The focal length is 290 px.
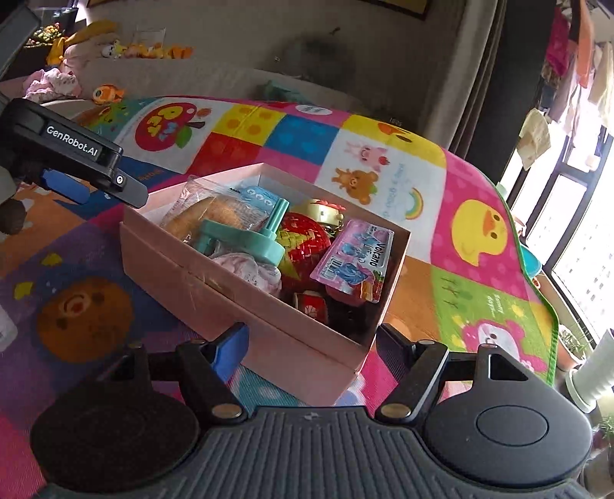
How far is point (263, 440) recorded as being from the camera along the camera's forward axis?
0.048 meters

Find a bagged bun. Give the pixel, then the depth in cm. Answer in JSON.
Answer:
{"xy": [215, 215], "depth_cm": 20.9}

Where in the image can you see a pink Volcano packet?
(357, 256)

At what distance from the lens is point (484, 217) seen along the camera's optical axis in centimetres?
42.5

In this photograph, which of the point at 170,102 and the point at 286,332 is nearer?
the point at 286,332

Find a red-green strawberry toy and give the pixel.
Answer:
[304, 246]

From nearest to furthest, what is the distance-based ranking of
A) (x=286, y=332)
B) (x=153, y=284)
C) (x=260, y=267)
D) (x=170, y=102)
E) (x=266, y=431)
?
(x=266, y=431) → (x=286, y=332) → (x=260, y=267) → (x=153, y=284) → (x=170, y=102)

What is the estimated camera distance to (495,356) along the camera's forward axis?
3.02 inches

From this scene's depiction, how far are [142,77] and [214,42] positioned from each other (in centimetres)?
41.3

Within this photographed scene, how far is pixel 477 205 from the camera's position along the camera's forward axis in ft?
1.406

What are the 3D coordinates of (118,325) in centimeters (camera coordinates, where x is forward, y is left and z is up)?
(16.9, 14.0, -4.7)

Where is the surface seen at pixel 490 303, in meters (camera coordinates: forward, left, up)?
(0.343, -0.250, -0.061)

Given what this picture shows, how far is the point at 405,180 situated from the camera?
42.9cm

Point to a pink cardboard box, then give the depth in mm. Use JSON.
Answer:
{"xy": [215, 283], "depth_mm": 147}

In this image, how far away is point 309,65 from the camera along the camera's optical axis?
101.6 centimetres

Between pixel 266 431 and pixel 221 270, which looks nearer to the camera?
pixel 266 431

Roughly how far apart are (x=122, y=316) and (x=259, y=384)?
114 mm

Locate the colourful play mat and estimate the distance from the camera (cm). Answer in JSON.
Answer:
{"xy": [441, 215], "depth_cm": 42.1}

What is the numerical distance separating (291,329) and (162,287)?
110mm

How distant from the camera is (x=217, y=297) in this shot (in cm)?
14.8

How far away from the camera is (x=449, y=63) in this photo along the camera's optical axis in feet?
2.045

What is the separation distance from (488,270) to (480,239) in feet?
0.179
